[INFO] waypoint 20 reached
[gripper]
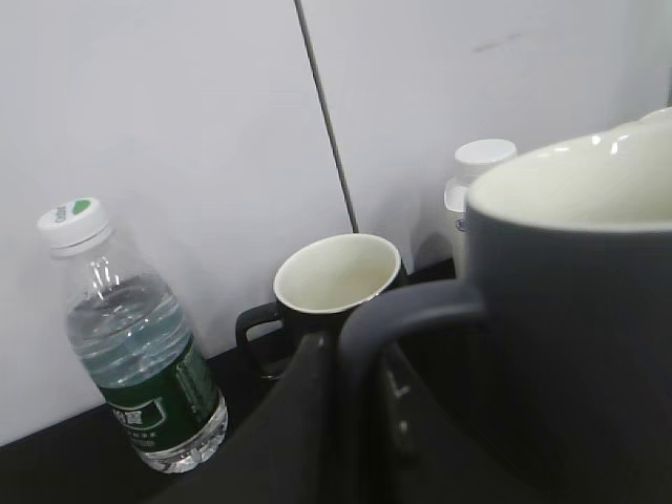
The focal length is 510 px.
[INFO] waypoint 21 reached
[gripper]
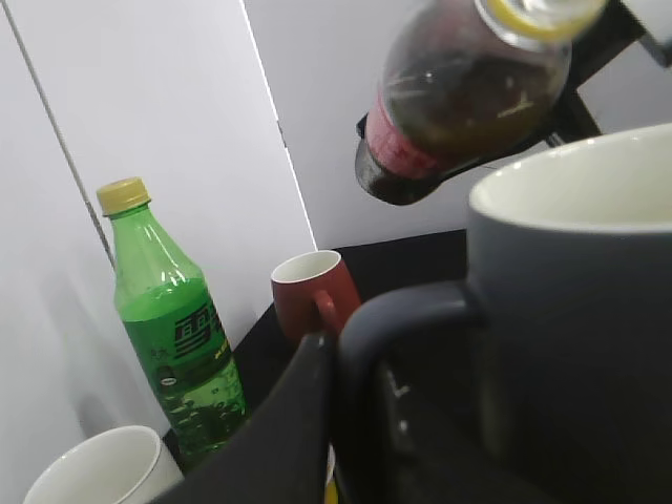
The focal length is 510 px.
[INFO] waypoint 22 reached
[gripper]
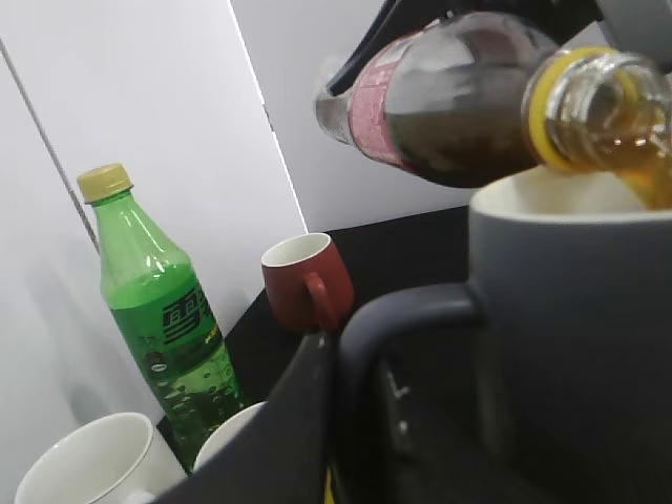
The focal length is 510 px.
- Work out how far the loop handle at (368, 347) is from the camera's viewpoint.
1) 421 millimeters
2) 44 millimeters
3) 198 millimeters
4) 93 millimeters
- 4
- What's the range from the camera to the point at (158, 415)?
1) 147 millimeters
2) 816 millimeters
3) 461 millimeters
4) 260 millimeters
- 3
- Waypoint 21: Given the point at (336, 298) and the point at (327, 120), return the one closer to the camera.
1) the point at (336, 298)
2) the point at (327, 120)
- 1
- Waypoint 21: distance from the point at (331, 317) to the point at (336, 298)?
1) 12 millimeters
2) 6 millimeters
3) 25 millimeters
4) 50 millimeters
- 3
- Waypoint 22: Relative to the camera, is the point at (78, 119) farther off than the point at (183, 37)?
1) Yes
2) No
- 2
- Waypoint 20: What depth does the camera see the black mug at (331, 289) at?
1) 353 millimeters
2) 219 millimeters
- 1
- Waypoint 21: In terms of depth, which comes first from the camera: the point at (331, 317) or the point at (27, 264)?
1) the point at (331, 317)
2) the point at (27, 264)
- 2
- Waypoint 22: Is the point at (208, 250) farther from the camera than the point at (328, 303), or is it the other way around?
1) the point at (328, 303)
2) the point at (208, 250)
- 2
